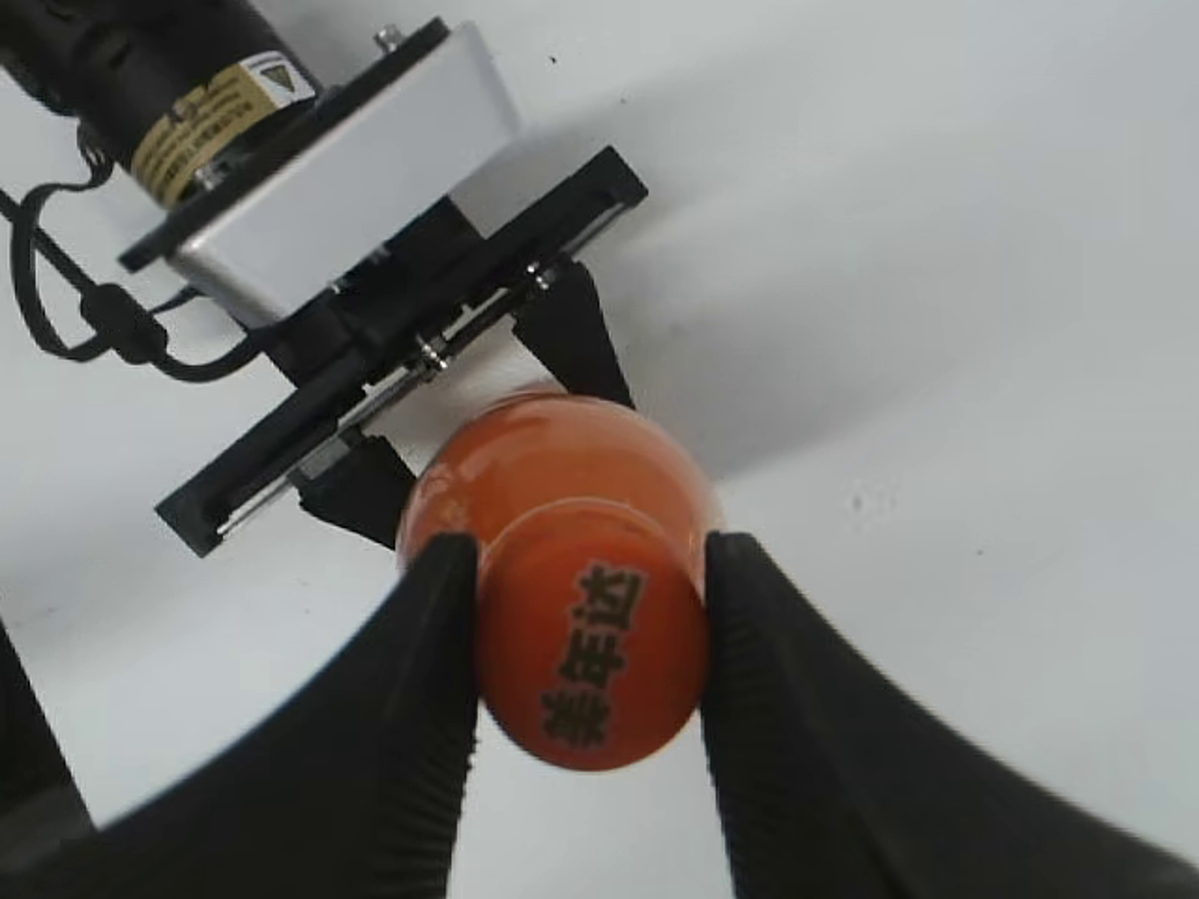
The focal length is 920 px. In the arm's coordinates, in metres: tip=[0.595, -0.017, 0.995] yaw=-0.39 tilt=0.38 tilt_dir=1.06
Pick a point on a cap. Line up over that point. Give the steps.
Cap: at (591, 647)
Going straight down, the gripper lands at: (595, 608)
Offset right in the picture: about -0.001 m
Offset up in the picture: about -0.002 m
Picture right, in the arm's axes = (cos(yaw), sin(yaw)) = (cos(-0.39), sin(-0.39)) = (0.925, -0.380)
Picture up, in the arm's axes = (-sin(yaw), cos(yaw)) = (0.380, 0.925)
Move = offset right * picture right + offset up * picture up = -0.001 * (0.925, -0.380) + (-0.002) * (0.380, 0.925) = (-0.002, -0.001) m
New position = tip + move = (0.595, -0.017) + (-0.002, -0.001) = (0.593, -0.018) m
Distance to move = sqrt((-0.002)^2 + (-0.001)^2) = 0.002 m
Lined up before the move (within 0.02 m)? 0.002 < 0.02, so yes
